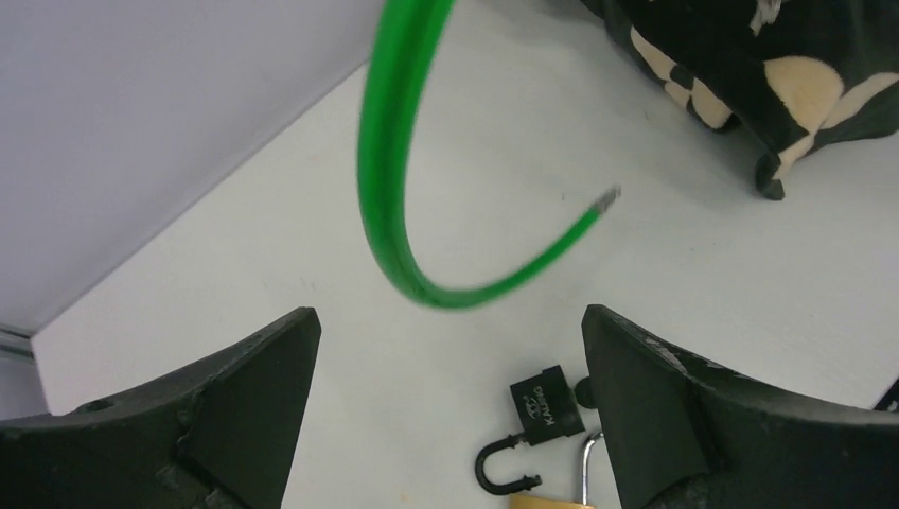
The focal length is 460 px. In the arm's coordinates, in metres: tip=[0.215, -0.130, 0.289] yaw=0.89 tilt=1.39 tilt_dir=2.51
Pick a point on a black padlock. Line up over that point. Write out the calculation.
Black padlock: at (541, 392)
Spot straight below the gripper: (536, 427)
Offset right in the image ≈ 0.006 m
Offset up in the image ≈ 0.027 m
Image right, in the arm's axes = (cos(yaw), sin(yaw)) = (cos(0.89), sin(0.89)) = (0.629, 0.777)
Image up, in the arm's axes = (-sin(yaw), cos(yaw)) = (-0.777, 0.629)
Move = offset right × image right + offset up × image up = 0.006 × (0.629, 0.777) + 0.027 × (-0.777, 0.629) = (-0.017, 0.022) m
Target = tip + move = (0.215, -0.130) + (-0.017, 0.022) = (0.198, -0.108) m
Distance to move = √((-0.017)² + 0.022²) = 0.028 m
Lined up already (within 0.02 m)? 0.028 ≥ 0.02, so no
